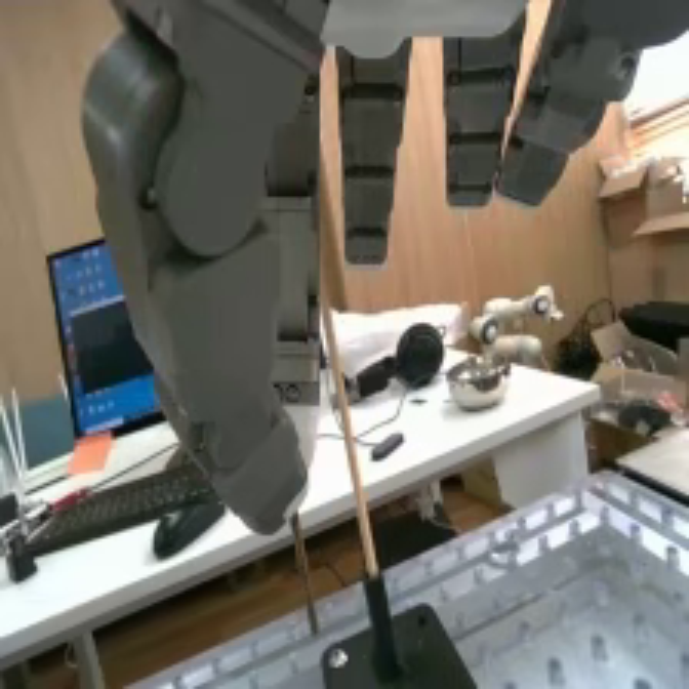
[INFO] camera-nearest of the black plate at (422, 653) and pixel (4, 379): black plate at (422, 653)
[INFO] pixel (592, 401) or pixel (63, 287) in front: pixel (592, 401)
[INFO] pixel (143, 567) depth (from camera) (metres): 0.6
